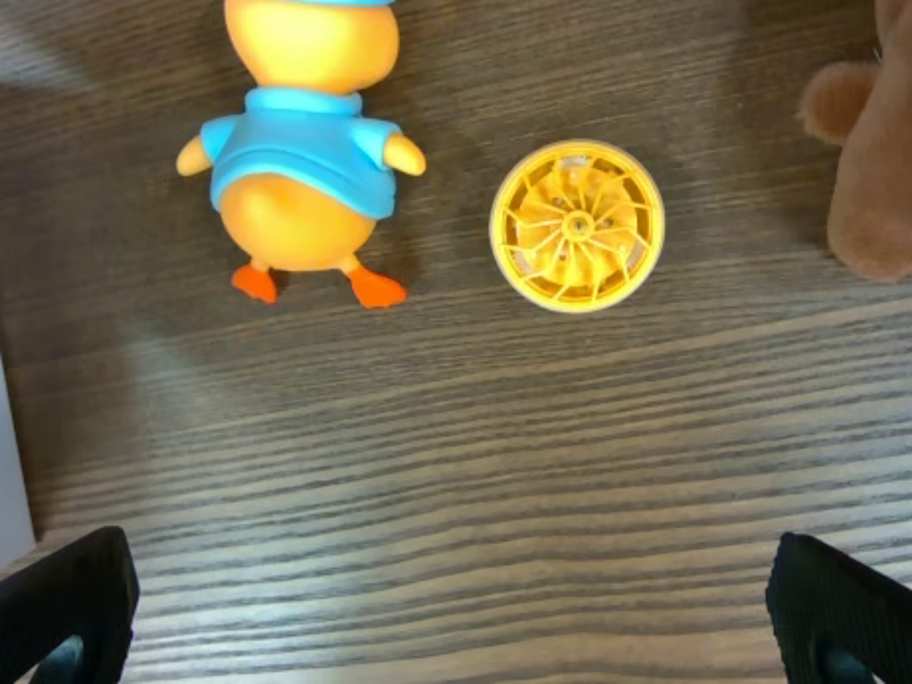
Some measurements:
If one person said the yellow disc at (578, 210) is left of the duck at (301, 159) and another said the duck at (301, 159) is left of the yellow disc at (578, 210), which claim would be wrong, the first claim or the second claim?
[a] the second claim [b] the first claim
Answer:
b
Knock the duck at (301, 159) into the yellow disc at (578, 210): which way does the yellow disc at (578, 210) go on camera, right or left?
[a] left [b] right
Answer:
b
